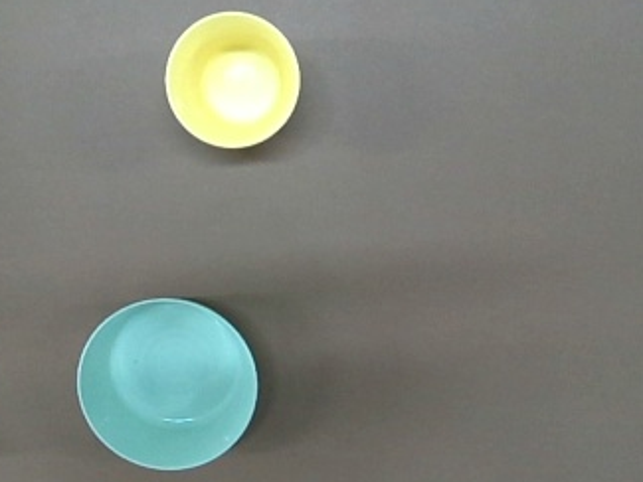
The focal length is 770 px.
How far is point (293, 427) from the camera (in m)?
0.562
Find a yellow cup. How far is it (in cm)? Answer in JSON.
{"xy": [230, 66], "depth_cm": 49.4}
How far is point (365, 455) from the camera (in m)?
0.564
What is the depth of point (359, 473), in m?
0.566
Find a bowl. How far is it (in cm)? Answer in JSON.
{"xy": [169, 386], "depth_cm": 55.1}
